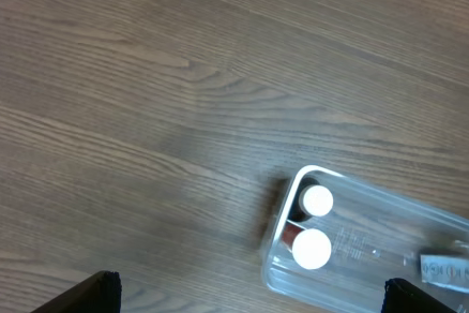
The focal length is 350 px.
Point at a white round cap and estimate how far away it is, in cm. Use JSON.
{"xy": [312, 247], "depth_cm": 30.0}
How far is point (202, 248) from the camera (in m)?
0.425
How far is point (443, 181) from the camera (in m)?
0.474
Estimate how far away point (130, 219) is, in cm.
41.5
